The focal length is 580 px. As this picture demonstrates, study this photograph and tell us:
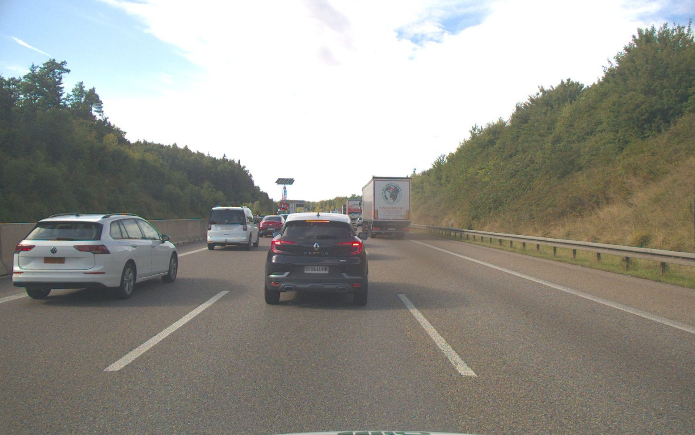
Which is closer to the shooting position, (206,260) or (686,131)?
(206,260)

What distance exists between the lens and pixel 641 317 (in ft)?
30.5

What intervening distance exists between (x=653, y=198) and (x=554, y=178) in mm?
15929

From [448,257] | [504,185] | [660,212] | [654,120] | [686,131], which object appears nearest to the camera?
[448,257]

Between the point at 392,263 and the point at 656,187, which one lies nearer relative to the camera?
the point at 392,263

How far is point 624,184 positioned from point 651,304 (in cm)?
2220

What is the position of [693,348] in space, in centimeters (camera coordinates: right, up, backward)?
(409, -154, -703)

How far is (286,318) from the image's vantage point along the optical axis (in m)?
8.82

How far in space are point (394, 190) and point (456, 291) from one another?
87.5 ft

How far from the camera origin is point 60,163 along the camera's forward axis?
78.3m

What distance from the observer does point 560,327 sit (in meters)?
8.29

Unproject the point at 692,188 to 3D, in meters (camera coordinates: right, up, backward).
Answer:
(15.01, 1.06, -25.85)

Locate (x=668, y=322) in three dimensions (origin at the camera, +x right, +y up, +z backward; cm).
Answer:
(475, -156, -880)

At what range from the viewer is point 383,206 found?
3867cm

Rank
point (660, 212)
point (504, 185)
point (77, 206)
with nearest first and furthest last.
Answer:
point (660, 212), point (504, 185), point (77, 206)

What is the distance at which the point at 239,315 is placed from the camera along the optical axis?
29.9 feet

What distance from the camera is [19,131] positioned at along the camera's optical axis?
72.7 m

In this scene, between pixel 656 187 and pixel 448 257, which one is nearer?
pixel 448 257

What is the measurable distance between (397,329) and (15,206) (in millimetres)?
54633

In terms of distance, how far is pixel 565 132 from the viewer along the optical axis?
4952 cm

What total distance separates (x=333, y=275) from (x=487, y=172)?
6012cm

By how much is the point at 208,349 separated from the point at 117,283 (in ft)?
13.1

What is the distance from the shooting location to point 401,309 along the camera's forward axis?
986cm
